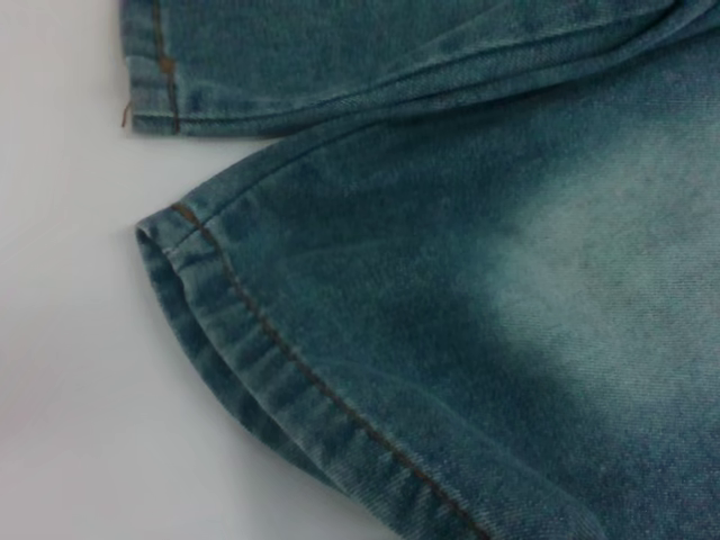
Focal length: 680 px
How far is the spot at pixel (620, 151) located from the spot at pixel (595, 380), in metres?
0.079
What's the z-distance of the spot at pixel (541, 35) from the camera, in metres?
0.217
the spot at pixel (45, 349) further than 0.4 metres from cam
No.
